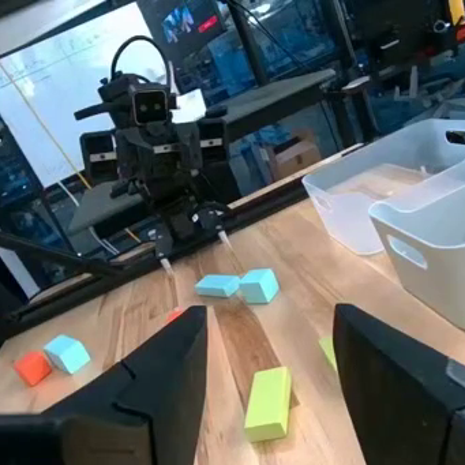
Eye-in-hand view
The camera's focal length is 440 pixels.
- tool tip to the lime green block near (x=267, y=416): 25 cm
